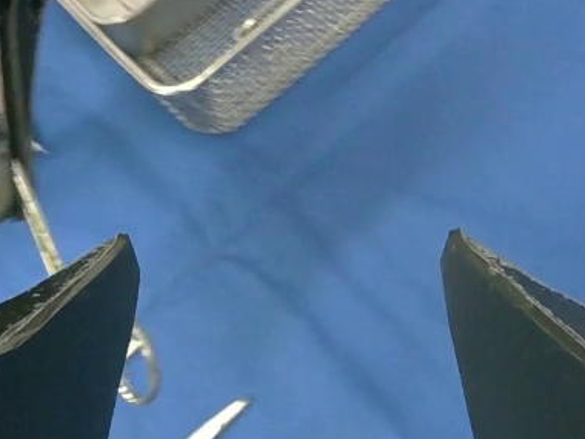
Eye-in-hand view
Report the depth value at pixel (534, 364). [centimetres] 9.3
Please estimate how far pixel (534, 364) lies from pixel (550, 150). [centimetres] 30.3
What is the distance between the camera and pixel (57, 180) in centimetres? 44.8
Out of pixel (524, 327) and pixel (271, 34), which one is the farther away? pixel (271, 34)
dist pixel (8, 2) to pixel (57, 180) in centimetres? 22.3
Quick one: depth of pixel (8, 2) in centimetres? 23.8
